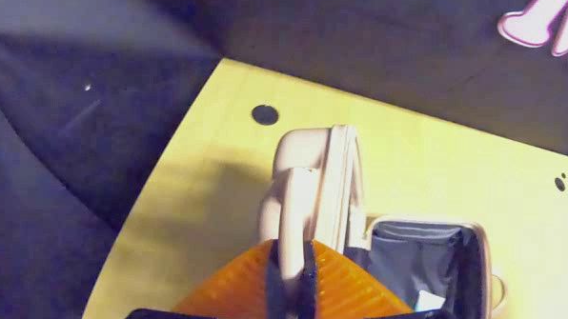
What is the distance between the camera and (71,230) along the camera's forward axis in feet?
1.798

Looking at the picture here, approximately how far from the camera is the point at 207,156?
20.37 inches

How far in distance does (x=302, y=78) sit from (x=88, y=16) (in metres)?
0.464

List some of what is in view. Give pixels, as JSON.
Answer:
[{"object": "lid handle", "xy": [294, 193]}]

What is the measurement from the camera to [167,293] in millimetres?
373

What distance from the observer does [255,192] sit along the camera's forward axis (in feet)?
1.623

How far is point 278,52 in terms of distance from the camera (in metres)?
0.552

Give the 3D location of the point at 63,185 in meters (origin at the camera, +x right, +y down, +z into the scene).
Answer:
(-0.469, 0.089, 0.532)

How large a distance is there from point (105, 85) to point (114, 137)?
0.140 meters

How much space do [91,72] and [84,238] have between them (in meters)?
0.419

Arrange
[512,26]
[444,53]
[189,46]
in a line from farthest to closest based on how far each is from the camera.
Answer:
[189,46] → [444,53] → [512,26]

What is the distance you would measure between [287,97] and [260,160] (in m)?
0.176

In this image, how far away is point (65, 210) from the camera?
0.537m

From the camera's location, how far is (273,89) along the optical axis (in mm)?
623

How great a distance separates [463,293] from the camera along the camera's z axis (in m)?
0.382

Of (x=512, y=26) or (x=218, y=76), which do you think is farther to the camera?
(x=218, y=76)

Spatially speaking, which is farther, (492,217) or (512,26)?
(492,217)

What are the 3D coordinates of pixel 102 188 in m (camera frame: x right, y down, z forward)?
(-0.420, 0.095, 0.623)
